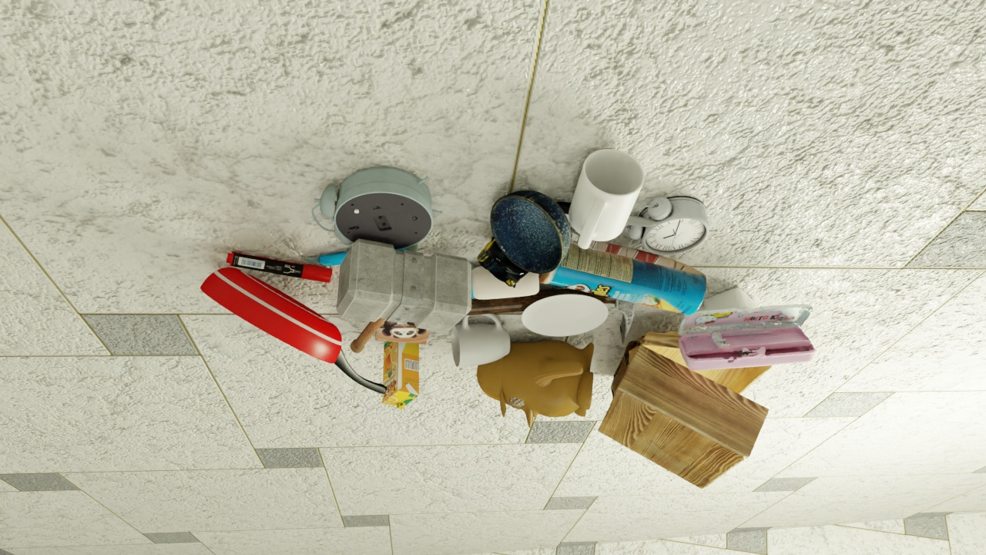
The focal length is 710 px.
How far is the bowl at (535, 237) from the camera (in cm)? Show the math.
Edges: (530, 190), (530, 272)
Actual size across the view ≈ 10.6 cm
Apparent size = 272 - 190 = 82 px
Depth = focal length · actual size / apparent size = 710 · 10.6 / 82 = 91.8 cm
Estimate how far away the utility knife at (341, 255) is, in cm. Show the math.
Edges: (316, 264), (416, 245)
Actual size across the view ≈ 14.5 cm
Apparent size = √((416 - 316)² + (264 - 245)²) = 102 px
Depth = focal length · actual size / apparent size = 710 · 14.5 / 102 = 100.9 cm
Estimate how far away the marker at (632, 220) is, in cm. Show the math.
Edges: (564, 212), (668, 212)
Actual size across the view ≈ 13.7 cm
Apparent size = 668 - 564 = 104 px
Depth = focal length · actual size / apparent size = 710 · 13.7 / 104 = 93.5 cm
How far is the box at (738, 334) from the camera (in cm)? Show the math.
Edges: (679, 347), (809, 339)
Actual size across the view ≈ 20.5 cm
Apparent size = √((809 - 679)² + (347 - 339)²) = 130 px
Depth = focal length · actual size / apparent size = 710 · 20.5 / 130 = 112.0 cm
